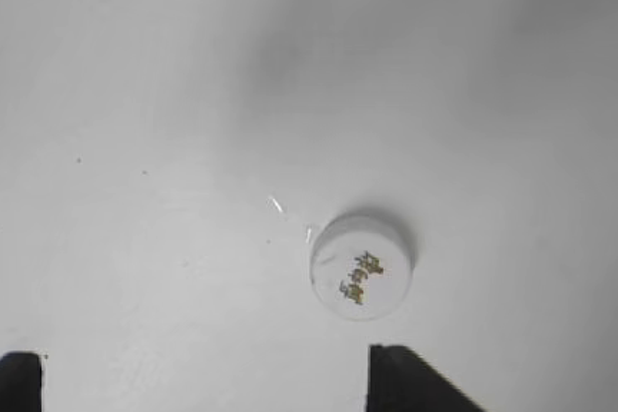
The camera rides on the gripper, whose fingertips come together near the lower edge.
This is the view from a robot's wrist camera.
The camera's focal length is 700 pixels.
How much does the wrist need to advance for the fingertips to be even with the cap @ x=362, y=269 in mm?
81 millimeters

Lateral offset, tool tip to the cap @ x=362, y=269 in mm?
47 millimeters to the right

